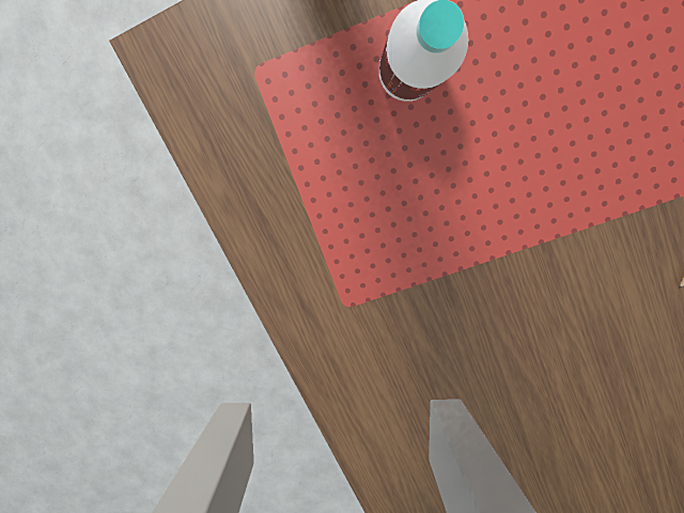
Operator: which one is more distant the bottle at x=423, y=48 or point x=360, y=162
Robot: Point x=360, y=162
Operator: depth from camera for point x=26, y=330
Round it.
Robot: 1.20 meters
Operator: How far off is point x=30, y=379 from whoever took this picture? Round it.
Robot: 1.24 meters
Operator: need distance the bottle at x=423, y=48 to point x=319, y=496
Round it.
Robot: 1.37 meters
